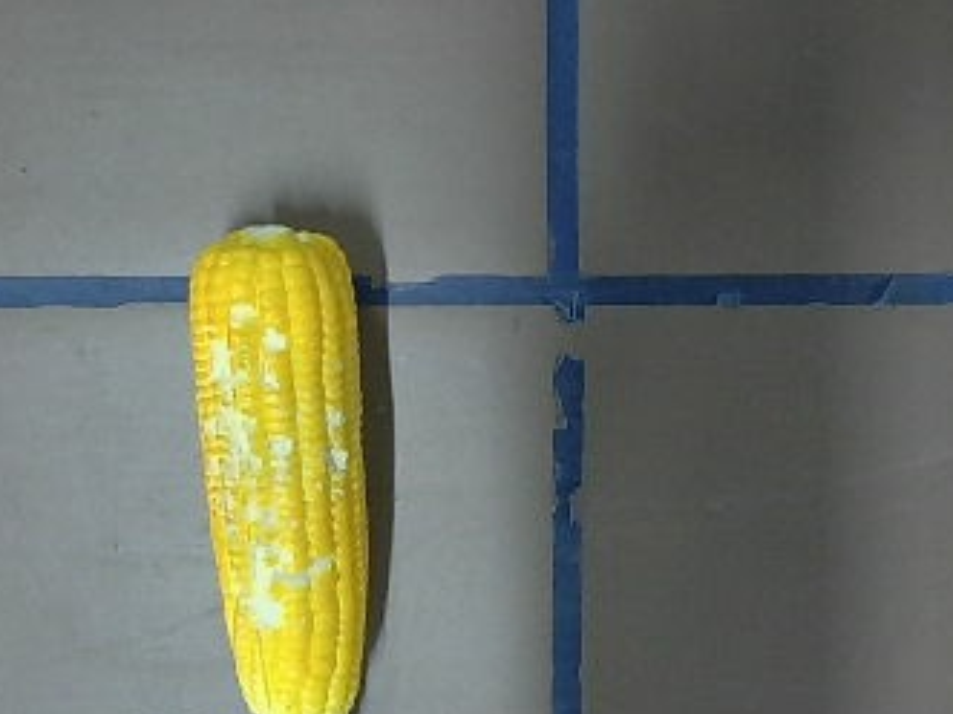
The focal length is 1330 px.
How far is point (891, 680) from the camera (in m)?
0.452
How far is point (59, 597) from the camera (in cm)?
45.2
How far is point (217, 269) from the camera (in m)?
0.390
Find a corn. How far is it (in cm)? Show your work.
Position in the image: (272, 289)
Endpoints: (208, 513), (363, 503)
Span in pixels = sqrt((363 - 208)**2 + (513 - 503)**2) = 155 px
Physical span ~ 4.7 cm
Distance = focal length * physical span / span in pixels = 1330 * 4.7 / 155 = 40.3 cm
